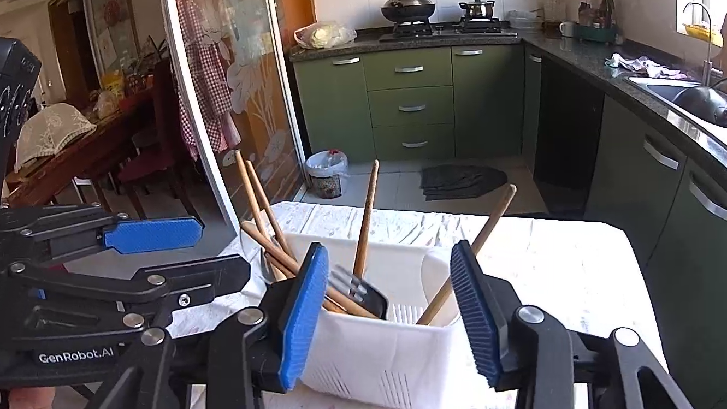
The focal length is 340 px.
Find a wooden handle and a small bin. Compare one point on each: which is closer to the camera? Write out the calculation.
Wooden handle: pixel (365, 240), depth ≈ 21.5 cm
Small bin: pixel (325, 166), depth ≈ 194.0 cm
Depths: 21.5 < 194.0
Closer to the camera: wooden handle
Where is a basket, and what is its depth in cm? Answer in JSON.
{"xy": [395, 363], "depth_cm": 18.7}
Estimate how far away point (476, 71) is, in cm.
169.4
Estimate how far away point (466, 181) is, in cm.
189.2
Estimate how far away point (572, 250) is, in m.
0.386
